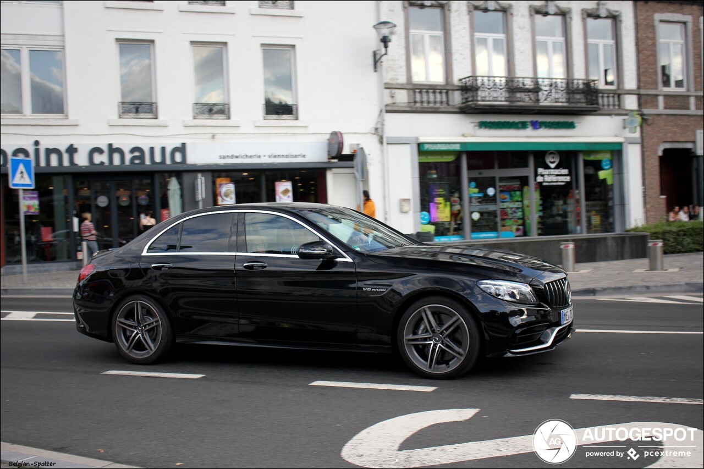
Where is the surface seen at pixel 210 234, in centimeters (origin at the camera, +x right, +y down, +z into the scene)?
(-136, 0, 633)

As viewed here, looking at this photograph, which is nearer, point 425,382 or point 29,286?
point 425,382

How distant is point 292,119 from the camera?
2048cm

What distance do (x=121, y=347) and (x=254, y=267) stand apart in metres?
1.71

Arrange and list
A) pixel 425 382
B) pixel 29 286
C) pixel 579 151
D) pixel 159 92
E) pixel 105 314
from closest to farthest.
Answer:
pixel 425 382 < pixel 105 314 < pixel 29 286 < pixel 159 92 < pixel 579 151

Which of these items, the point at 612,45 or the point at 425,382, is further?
the point at 612,45

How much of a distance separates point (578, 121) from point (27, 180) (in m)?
17.3

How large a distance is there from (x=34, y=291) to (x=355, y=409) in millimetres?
12203

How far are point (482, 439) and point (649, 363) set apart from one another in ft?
8.98

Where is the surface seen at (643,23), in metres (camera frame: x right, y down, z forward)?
(10.37, -7.50, 23.41)

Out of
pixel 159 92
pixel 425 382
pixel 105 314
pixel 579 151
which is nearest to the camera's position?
pixel 425 382

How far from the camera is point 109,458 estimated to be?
4004 millimetres

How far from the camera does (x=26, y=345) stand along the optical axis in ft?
26.2

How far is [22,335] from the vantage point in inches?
341

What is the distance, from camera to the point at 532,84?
21.9 metres

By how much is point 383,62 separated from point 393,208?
4.59 metres

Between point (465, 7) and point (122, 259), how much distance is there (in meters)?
18.0

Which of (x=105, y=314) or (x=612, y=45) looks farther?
(x=612, y=45)

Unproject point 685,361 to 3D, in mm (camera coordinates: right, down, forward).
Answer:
(3080, 1173, 6070)

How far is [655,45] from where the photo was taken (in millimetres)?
23609

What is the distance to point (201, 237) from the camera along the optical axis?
20.9 ft

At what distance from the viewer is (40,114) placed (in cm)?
1894

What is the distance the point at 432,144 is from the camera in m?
20.9
